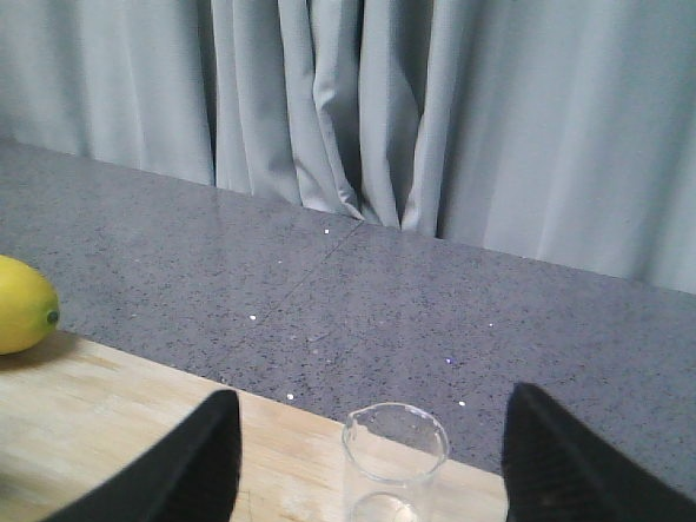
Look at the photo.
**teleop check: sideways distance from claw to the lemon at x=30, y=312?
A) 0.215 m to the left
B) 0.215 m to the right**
A) 0.215 m to the left

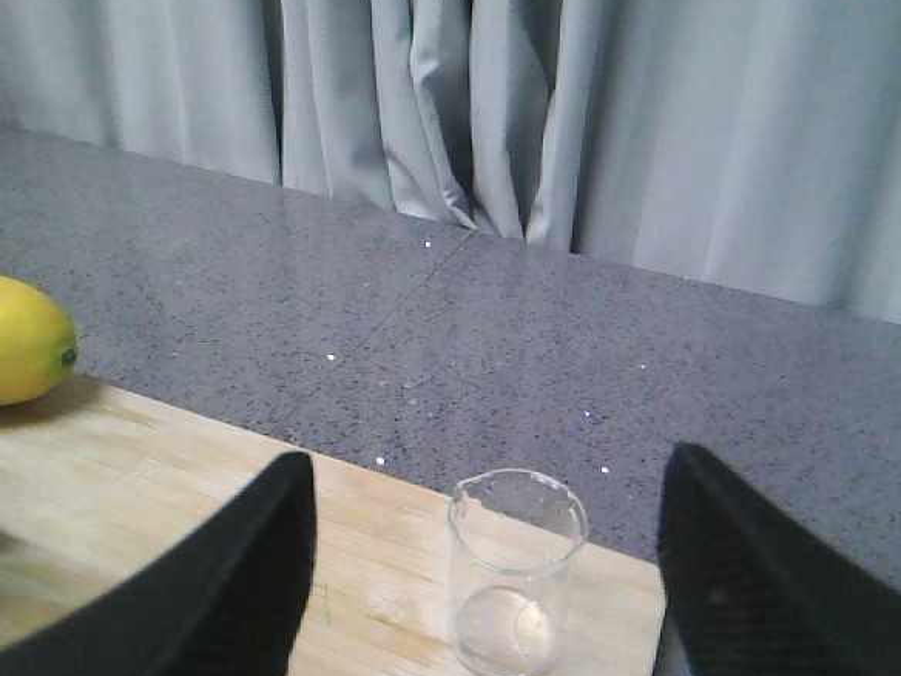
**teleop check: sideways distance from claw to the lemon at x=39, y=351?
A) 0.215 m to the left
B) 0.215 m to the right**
A) 0.215 m to the left

